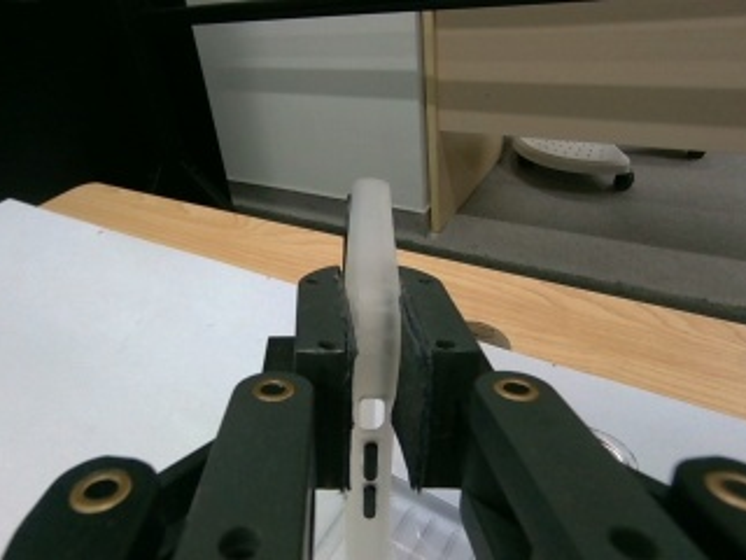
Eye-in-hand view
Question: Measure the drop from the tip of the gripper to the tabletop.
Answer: roughly 5.3 inches

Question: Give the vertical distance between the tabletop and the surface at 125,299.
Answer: roughly 0.0 inches

